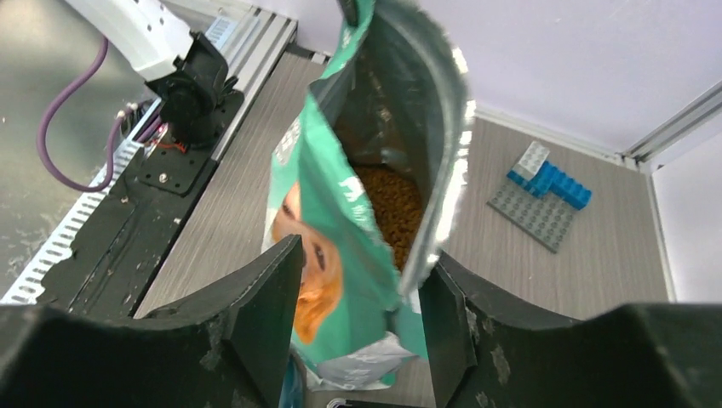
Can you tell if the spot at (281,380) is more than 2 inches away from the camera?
Yes
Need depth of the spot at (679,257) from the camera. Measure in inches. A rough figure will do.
I'd estimate 23 inches.
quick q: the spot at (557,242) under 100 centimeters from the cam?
Yes
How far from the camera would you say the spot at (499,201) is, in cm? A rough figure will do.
Maybe 58 centimeters.
